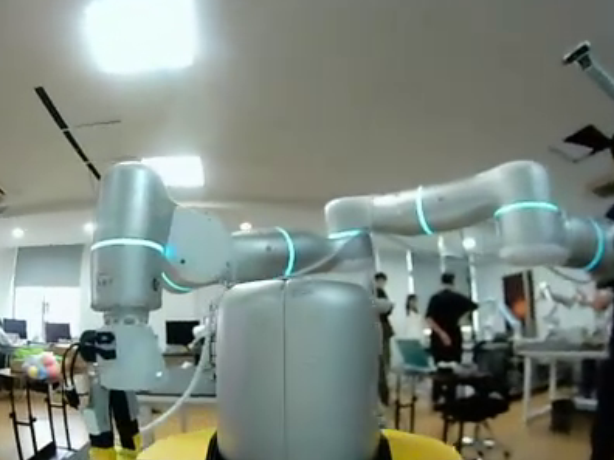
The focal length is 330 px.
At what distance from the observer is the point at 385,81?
6.985ft

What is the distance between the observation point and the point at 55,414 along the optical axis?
2.25 meters

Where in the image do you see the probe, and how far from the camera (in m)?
(298,420), 0.069 m

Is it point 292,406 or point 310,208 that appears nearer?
point 292,406

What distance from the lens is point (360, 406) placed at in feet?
0.24

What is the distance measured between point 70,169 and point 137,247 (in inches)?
131.26

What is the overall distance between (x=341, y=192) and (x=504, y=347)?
2.53 metres

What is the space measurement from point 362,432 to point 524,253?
52.5cm

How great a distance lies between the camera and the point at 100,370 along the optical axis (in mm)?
305

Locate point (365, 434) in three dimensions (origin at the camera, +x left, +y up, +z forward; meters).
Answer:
(-0.016, -0.053, 0.073)

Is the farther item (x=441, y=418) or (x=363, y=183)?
(x=363, y=183)

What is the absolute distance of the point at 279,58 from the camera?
190.9 centimetres

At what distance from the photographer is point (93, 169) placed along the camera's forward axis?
2852mm

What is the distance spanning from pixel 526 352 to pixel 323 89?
9.750ft

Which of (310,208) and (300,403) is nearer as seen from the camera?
(300,403)

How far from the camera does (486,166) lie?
3.15 meters

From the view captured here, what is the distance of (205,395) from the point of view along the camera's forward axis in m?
1.29

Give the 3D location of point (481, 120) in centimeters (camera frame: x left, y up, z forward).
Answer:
(-145.7, 100.3, 242.0)
